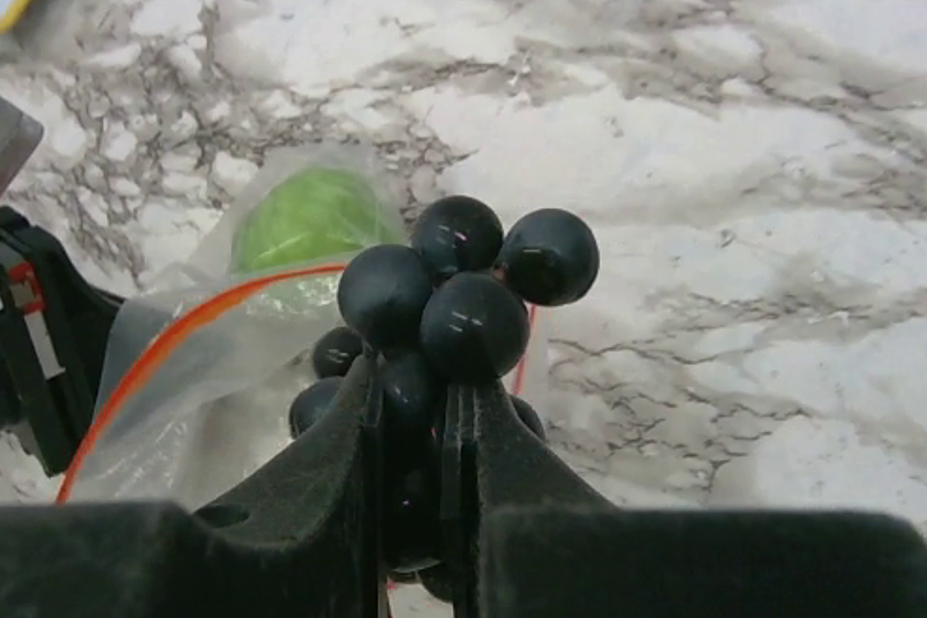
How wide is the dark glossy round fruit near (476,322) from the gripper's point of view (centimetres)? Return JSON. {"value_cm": 1.9}
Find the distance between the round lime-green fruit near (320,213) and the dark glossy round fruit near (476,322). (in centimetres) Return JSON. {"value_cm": 20.3}
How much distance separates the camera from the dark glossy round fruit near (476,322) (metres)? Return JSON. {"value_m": 0.128}
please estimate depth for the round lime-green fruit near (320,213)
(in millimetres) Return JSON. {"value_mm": 318}
